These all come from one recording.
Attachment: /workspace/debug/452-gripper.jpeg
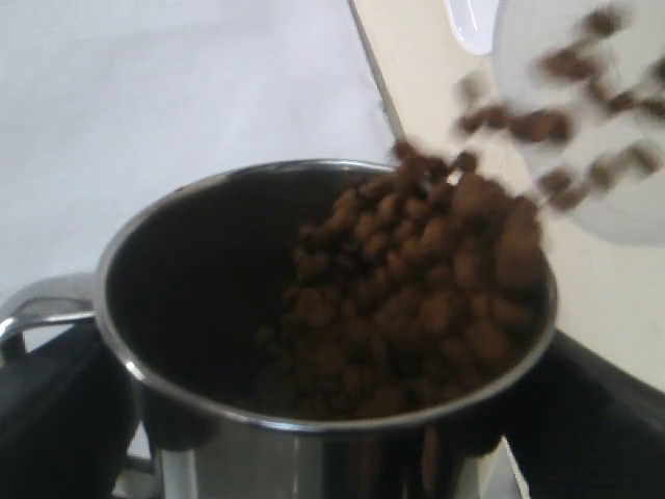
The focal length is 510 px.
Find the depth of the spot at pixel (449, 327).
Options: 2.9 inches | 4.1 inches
4.1 inches
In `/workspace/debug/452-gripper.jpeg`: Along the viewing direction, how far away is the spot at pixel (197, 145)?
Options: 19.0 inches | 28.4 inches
19.0 inches
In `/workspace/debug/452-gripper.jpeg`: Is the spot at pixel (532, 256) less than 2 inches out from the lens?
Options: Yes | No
No
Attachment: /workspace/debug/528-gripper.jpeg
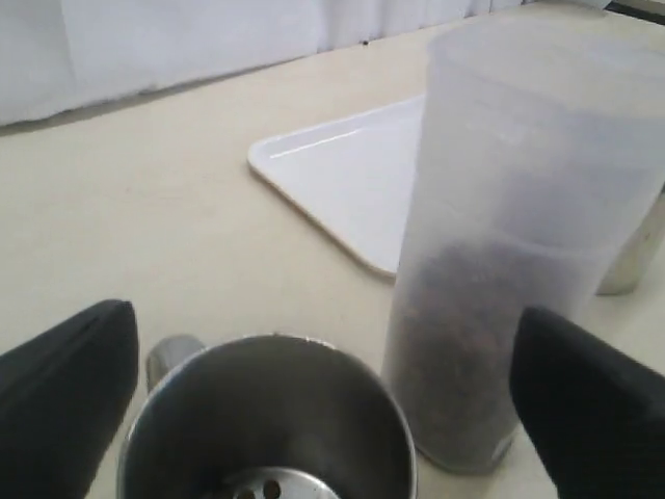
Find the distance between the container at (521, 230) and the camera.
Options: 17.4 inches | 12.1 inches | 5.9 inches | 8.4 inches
5.9 inches
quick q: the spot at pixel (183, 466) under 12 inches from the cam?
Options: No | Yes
Yes
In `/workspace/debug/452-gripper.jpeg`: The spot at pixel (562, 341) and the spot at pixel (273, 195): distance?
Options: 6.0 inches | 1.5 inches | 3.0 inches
3.0 inches
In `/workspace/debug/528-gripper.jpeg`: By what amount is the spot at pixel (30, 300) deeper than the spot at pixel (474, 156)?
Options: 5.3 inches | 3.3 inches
5.3 inches
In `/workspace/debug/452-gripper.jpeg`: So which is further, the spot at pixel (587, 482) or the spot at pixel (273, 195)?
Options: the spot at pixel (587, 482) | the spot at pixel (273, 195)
the spot at pixel (273, 195)
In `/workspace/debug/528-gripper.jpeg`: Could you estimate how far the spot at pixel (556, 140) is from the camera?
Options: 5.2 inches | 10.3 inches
5.2 inches
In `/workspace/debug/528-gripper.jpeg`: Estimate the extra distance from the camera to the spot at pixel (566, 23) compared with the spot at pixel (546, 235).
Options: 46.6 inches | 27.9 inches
27.9 inches
